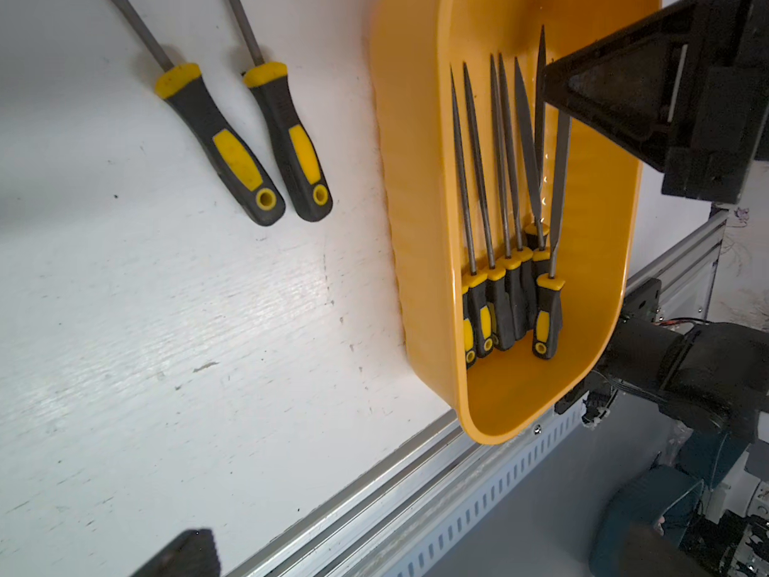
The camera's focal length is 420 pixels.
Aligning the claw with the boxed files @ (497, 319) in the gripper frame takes 5 centimeters right and 5 centimeters down.
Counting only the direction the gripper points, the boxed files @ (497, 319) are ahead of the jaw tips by 20 centimeters.
